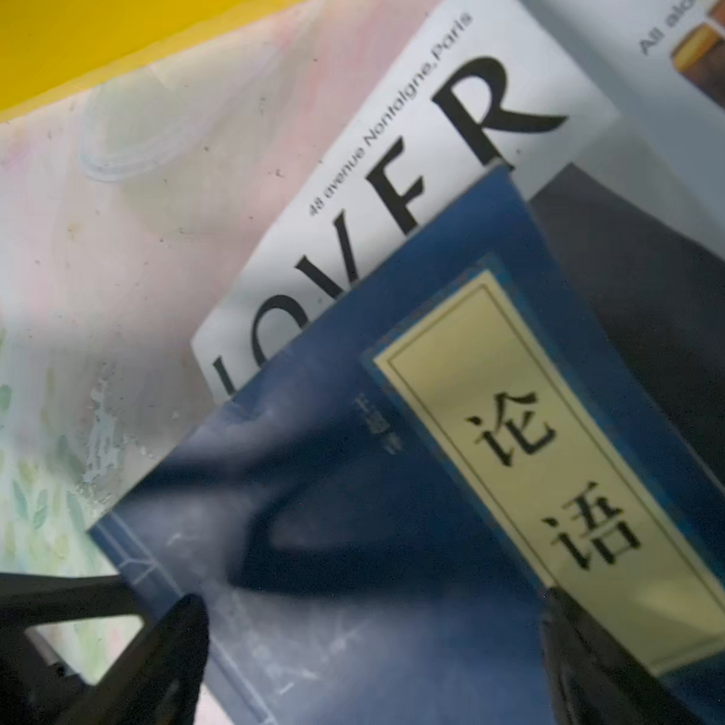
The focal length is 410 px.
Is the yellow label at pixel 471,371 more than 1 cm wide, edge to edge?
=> Yes.
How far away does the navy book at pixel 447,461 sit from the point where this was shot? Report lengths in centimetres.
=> 10 cm.
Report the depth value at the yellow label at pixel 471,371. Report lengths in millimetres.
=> 100 mm.
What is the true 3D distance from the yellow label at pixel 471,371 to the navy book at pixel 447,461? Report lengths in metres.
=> 0.02 m.
